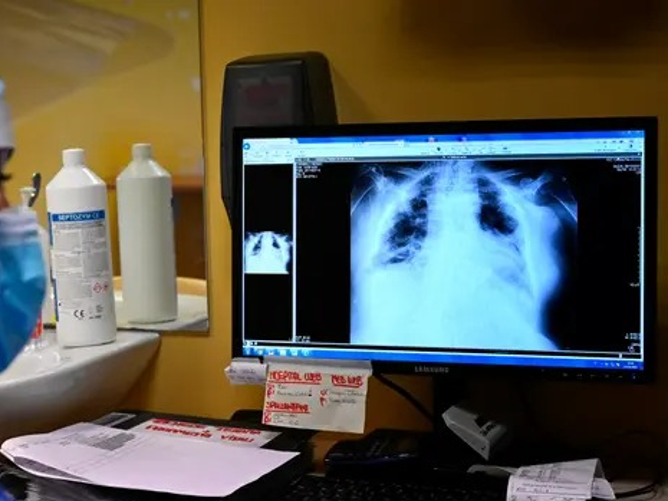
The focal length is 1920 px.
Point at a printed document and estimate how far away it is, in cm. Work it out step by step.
Position in the image: (142, 460)
Edges: (2, 451), (292, 457)
Span in the image = √((292 − 2)² + (457 − 451)²) = 290 px
Real span ≈ 31.1 cm
Depth = focal length × real span ÷ span in the image = 1920 × 31.1 ÷ 290 = 205.9 cm
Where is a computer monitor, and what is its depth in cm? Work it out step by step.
Position in the image: (451, 247)
Edges: (233, 241), (655, 250)
Span in the image = √((655 − 233)² + (250 − 241)²) = 422 px
Real span ≈ 45.9 cm
Depth = focal length × real span ÷ span in the image = 1920 × 45.9 ÷ 422 = 208.8 cm
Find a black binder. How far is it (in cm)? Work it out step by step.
Position in the image: (163, 500)
Edges: (7, 491), (312, 462)
Span in the image = √((312 − 7)² + (491 − 462)²) = 306 px
Real span ≈ 32.1 cm
Depth = focal length × real span ÷ span in the image = 1920 × 32.1 ÷ 306 = 201.4 cm
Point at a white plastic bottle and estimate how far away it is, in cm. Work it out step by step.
Position in the image: (81, 254)
Edges: (72, 150), (88, 345)
Span in the image = √((88 − 72)² + (345 − 150)²) = 196 px
Real span ≈ 23.3 cm
Depth = focal length × real span ÷ span in the image = 1920 × 23.3 ÷ 196 = 228.2 cm
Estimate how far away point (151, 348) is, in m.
2.373
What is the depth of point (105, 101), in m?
2.393
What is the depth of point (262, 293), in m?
2.173
